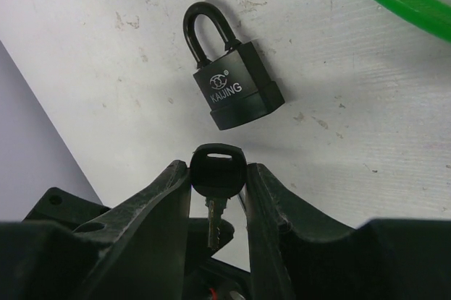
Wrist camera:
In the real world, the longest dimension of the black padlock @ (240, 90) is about 86 mm.
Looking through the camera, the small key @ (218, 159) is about 143 mm away.
